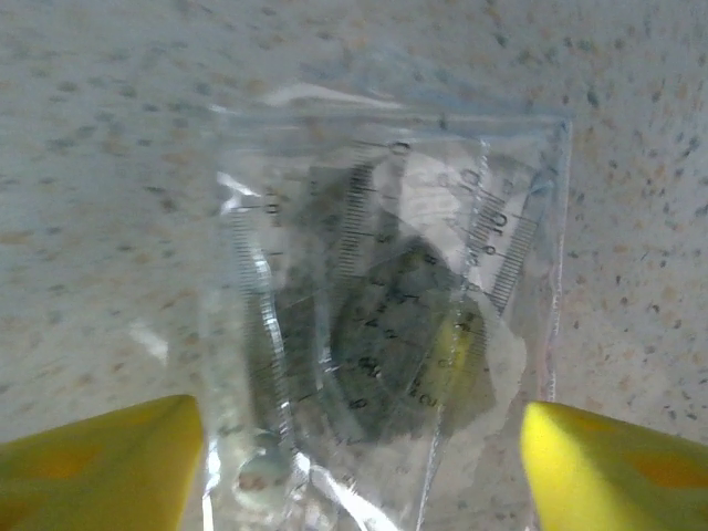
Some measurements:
Tell me how far it is between the surface at x=246, y=282 and the surface at x=644, y=431. [m] Return JSON.
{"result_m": 0.087}
How far does the surface at x=644, y=431 lie from the point of view of this shot (m)? Return JSON.
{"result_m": 0.075}
What is the depth value of the surface at x=259, y=418 (m)? Return JSON.
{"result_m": 0.111}
What's the range from the camera to the surface at x=22, y=233 (m)? Return JSON.
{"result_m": 0.102}
At what distance from the camera does the surface at x=349, y=433 appear (m)? Return JSON.
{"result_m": 0.112}
Compute the norm of the vector from the surface at x=22, y=233 to the surface at x=623, y=440. [m] Return JSON.
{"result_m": 0.134}
